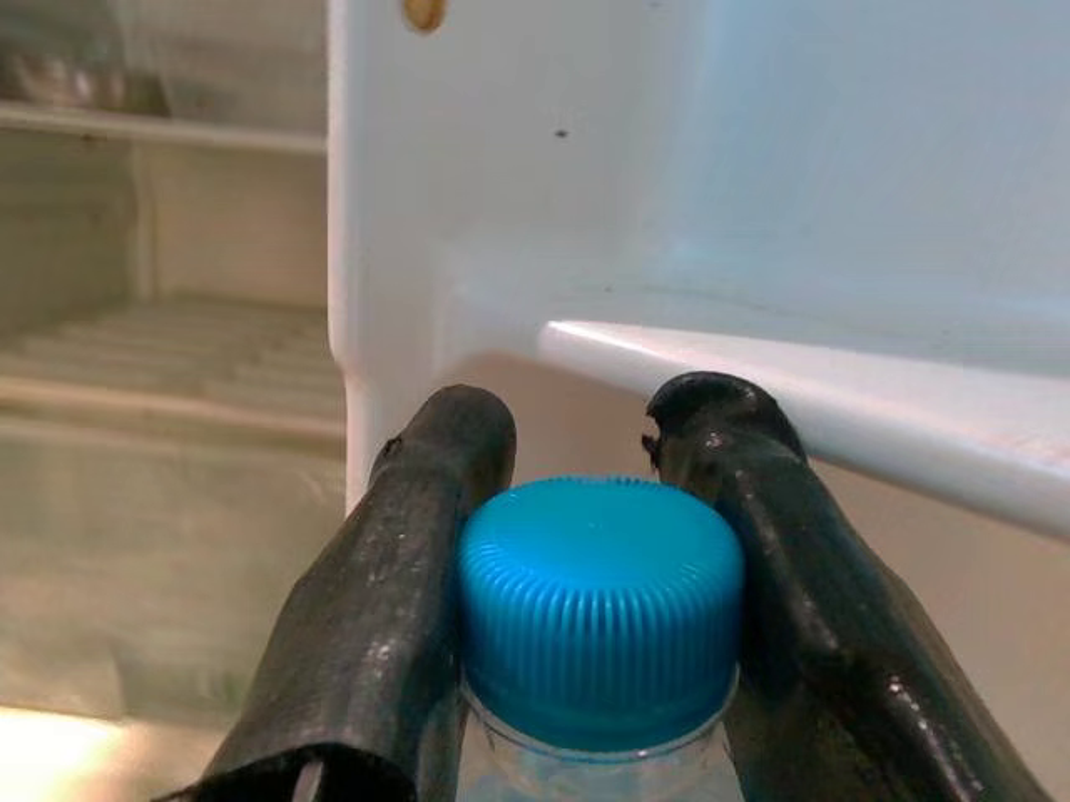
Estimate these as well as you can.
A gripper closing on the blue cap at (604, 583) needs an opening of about 3 cm.
